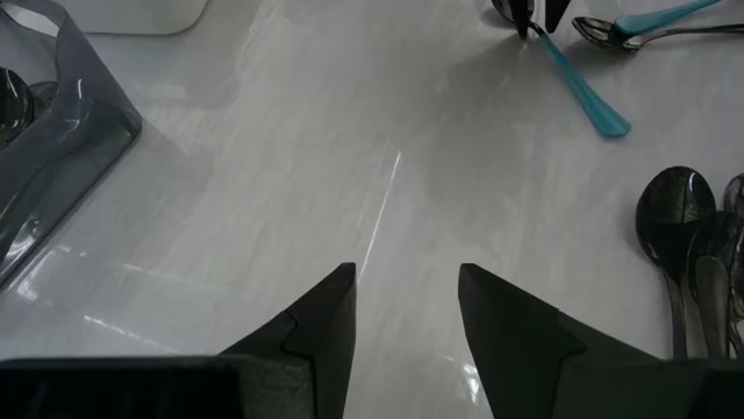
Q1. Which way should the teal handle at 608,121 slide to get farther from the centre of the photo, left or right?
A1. right

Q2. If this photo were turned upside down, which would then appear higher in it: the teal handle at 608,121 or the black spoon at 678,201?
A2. the black spoon

